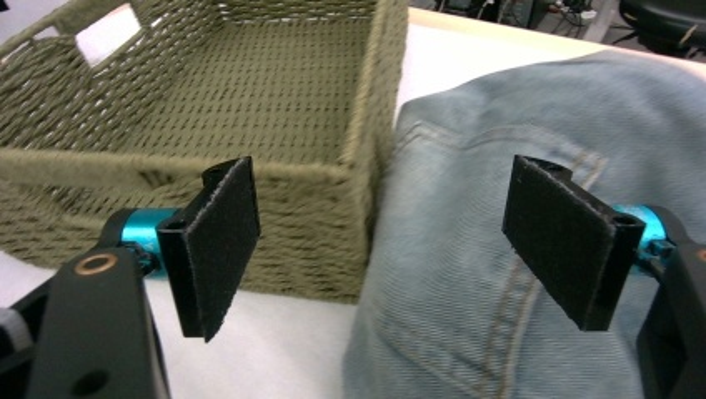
1. Is it the point at <310, 333> or the point at <435, 283> that's closer to the camera?
The point at <435, 283>
2. quick q: the point at <275, 133> under 10 centimeters from the cam?
No
3. How far are the point at <435, 283> and the point at <275, 133> from each other?
24.1 centimeters
4. How far does the point at <360, 163> lie from the point of view of this shot?
14.9 centimeters
5. In this picture, how far from the camera is the point at <212, 115>?
37.0 centimeters
